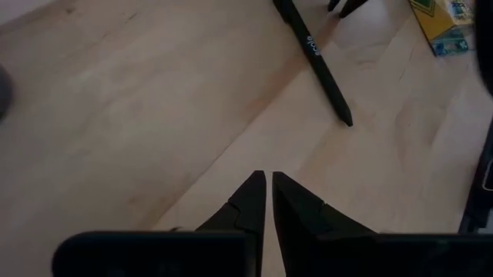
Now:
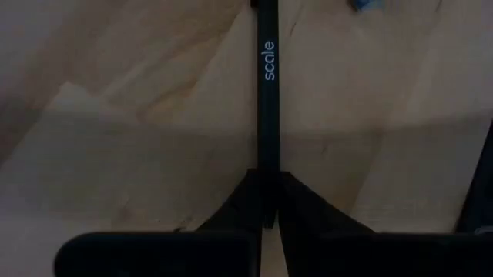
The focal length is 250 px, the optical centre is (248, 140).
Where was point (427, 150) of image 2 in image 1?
[439, 122]
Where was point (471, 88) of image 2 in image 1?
[452, 107]
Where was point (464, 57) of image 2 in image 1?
[449, 96]
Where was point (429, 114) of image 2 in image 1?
[439, 111]
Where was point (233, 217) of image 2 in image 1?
on the gripper
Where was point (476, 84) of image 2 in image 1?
[453, 107]
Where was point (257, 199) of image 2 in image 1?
on the gripper
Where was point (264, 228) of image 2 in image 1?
on the gripper
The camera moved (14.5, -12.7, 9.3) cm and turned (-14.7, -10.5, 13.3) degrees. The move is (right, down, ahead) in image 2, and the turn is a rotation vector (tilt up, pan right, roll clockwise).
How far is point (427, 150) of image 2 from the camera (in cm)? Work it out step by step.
Same point in image 1: (439, 122)
Lens distortion: small
With the camera's turn undone = (439, 122) rotated by (14.7, 10.5, -13.3) degrees = (526, -19)
Disparity in y = -19 − 150 = -169 px
Pixels from centre = -19 − 140 = -159 px
Depth = (focal length × move down − pixels from centre × move ahead) ÷ disparity = (250 × (-12.7) − (-159) × 9.3) ÷ (-169) = (-3175 − (-1478.7)) ÷ (-169) = -1696.3 ÷ (-169) = 10.0 cm
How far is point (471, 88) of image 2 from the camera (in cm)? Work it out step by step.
Same point in image 1: (452, 107)
Lens distortion: small
With the camera's turn undone = (452, 107) rotated by (14.7, 10.5, -13.3) degrees = (547, -47)
Disparity in y = -47 − 88 = -135 px
Pixels from centre = -47 − 140 = -187 px
Depth = (focal length × move down − pixels from centre × move ahead) ÷ disparity = (250 × (-12.7) − (-187) × 9.3) ÷ (-135) = (-3175 − (-1739.1)) ÷ (-135) = -1435.9 ÷ (-135) = 10.6 cm
